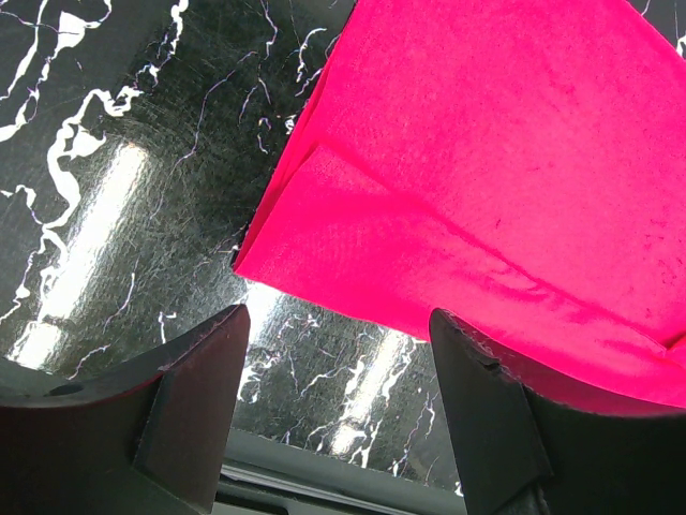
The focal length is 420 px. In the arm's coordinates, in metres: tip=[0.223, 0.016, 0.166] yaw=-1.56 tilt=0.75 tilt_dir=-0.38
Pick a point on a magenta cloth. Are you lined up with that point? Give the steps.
Magenta cloth: at (482, 163)
Where the gripper would land if it went straight down: (269, 252)
Offset right in the image ≈ 0.174 m
Offset up in the image ≈ 0.064 m
Image right, in the arm's axes = (cos(yaw), sin(yaw)) = (cos(-1.56), sin(-1.56)) = (0.011, -1.000)
Image up, in the arm's axes = (-sin(yaw), cos(yaw)) = (1.000, 0.011)
Move = offset right × image right + offset up × image up = 0.174 × (0.011, -1.000) + 0.064 × (1.000, 0.011) = (0.066, -0.173) m
Goal = tip + move = (0.223, 0.016) + (0.066, -0.173) = (0.289, -0.157) m
Distance to move = √(0.066² + (-0.173)²) = 0.185 m
Lined up (within 0.02 m)? 0.185 ≥ 0.02, so no
